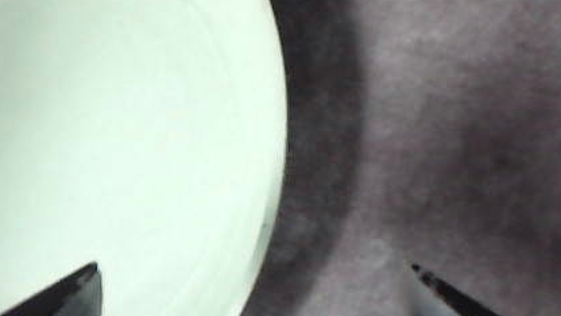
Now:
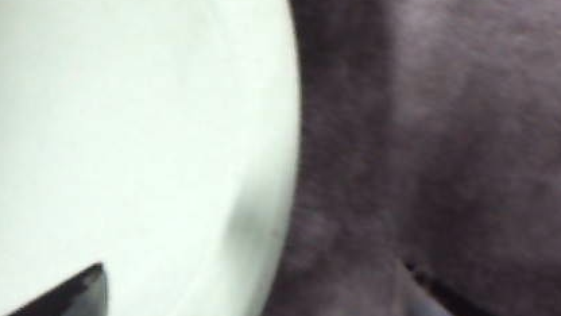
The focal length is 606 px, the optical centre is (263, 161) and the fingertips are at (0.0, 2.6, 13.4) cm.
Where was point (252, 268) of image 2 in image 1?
[245, 258]
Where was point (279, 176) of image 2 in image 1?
[269, 180]
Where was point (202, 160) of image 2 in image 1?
[204, 169]
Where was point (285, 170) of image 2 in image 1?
[273, 175]
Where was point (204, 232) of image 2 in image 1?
[204, 231]
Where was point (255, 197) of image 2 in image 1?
[249, 202]
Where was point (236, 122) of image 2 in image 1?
[234, 137]
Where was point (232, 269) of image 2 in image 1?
[228, 260]
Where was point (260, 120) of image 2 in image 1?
[254, 136]
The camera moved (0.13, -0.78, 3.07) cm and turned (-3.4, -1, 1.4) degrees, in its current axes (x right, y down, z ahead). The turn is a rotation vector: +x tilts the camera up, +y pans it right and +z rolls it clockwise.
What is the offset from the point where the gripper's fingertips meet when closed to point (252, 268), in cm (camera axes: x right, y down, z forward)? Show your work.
Match in image 1: (245, 258)
Lens distortion: small
Corrected for the turn = (245, 258) rotated by (3.4, 1, -1.4) degrees = (258, 222)
Disparity in y = 222 - 268 = -46 px
Pixels from centre = 222 - 161 = 61 px
Depth = (focal length × move down - pixels from centre × move ahead) / disparity = (606 × (-0.78) - 61 × 3.07) / (-46) = (-472.68 - 187.27) / (-46) = -659.95 / (-46) = 14.3 cm
Right of the camera = (x - centre x) × depth / focal length = (252 - 263) × 14.3 / 606 = -0.3 cm
Down from the camera = (y - centre y) × depth / focal length = (268 - 161) × 14.3 / 606 = 2.5 cm
From the fingertips = (right, down, depth) - fingertips = (-0.3, 2.5, 14.3) - (0.0, 2.6, 13.4) = (-0.3, -0.1, 0.9) cm
Between the fingers? maybe
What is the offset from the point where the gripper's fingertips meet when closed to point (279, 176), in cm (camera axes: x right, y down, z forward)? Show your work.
Match in image 1: (269, 180)
Lens distortion: small
Corrected for the turn = (269, 180) rotated by (3.4, 1, -1.4) degrees = (280, 144)
Disparity in y = 144 - 176 = -32 px
Pixels from centre = 144 - 161 = -17 px
Depth = (focal length × move down - pixels from centre × move ahead) / disparity = (606 × (-0.78) - (-17) × 3.07) / (-32) = (-472.68 - (-52.19)) / (-32) = -420.49 / (-32) = 13.1 cm
Right of the camera = (x - centre x) × depth / focal length = (279 - 263) × 13.1 / 606 = 0.3 cm
Down from the camera = (y - centre y) × depth / focal length = (176 - 161) × 13.1 / 606 = 0.3 cm
From the fingertips = (right, down, depth) - fingertips = (0.3, 0.3, 13.1) - (0.0, 2.6, 13.4) = (0.3, -2.3, -0.3) cm
Between the fingers? no
